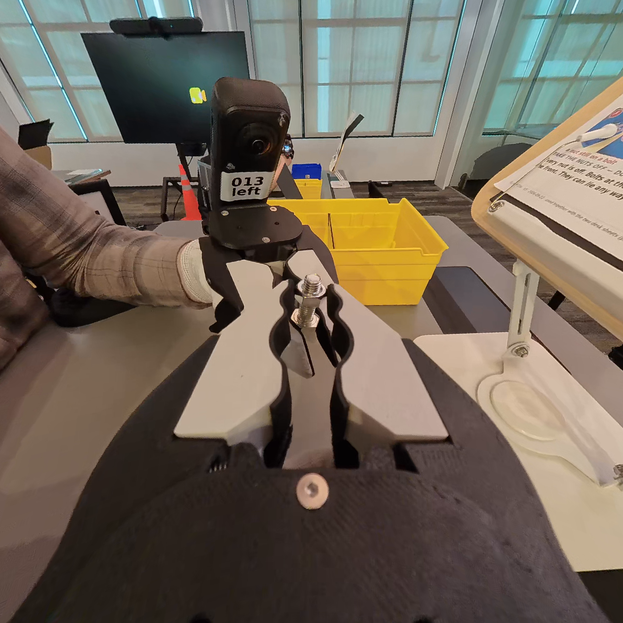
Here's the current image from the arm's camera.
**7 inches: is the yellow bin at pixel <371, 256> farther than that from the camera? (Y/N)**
Y

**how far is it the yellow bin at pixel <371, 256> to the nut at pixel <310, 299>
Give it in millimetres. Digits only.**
223

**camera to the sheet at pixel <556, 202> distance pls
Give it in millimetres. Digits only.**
204

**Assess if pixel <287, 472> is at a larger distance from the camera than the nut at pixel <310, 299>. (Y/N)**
N

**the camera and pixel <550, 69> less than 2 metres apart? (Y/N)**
N

